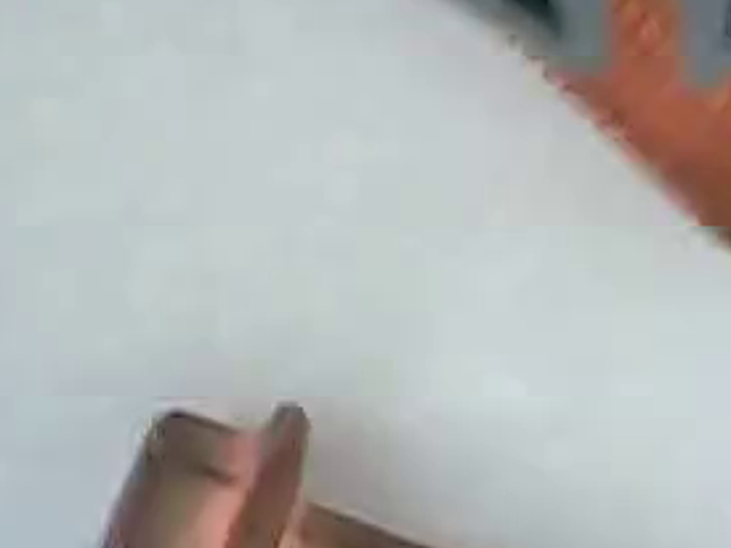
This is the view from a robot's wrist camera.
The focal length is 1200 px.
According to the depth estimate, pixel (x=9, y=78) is one hundred eighty-four millimetres from the camera.
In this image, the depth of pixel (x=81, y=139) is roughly one hundred eighty-one millimetres.
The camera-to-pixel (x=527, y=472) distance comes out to one hundred sixty-seven millimetres.
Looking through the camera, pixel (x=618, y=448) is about one hundred sixty-nine millimetres away.
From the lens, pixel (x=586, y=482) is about one hundred sixty-seven millimetres away.
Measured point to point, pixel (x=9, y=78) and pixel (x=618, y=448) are one hundred seven millimetres apart.
